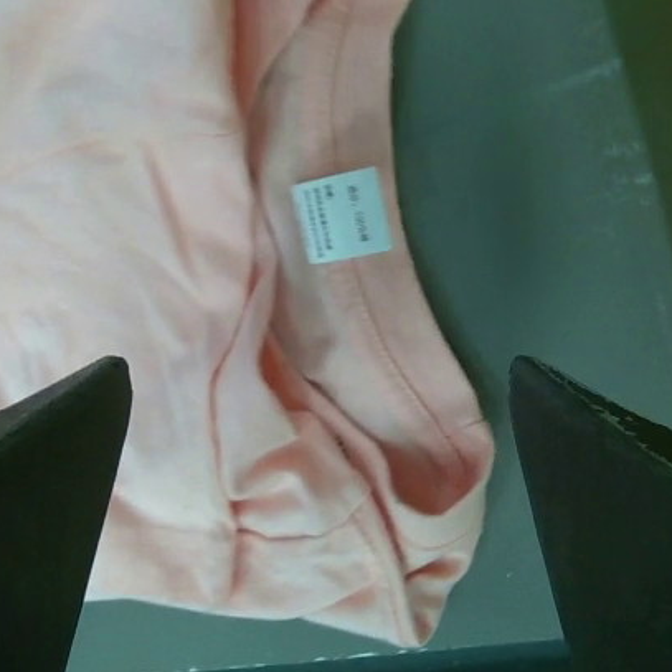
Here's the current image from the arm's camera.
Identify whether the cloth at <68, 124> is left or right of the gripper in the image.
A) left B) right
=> A
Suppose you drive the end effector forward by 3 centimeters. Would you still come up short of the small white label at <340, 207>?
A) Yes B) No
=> A
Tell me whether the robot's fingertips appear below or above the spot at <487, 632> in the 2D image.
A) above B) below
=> A
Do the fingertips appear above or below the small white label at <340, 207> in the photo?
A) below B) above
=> A
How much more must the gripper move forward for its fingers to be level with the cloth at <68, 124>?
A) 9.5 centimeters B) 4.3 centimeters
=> A
